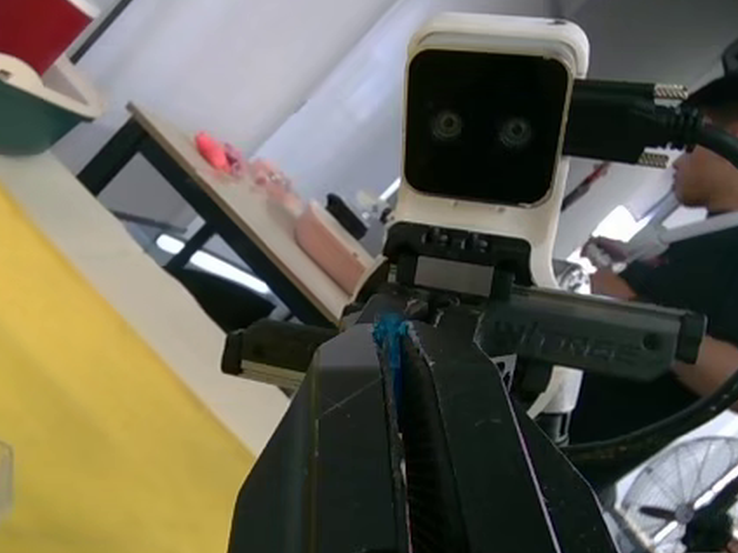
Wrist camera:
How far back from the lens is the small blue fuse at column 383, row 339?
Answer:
9.0 cm
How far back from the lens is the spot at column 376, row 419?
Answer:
6.9 cm
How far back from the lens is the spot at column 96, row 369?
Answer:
42.9 cm
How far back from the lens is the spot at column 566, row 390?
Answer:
19.3 cm
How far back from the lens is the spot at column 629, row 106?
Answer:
17.6 cm
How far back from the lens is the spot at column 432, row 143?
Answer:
18.8 cm
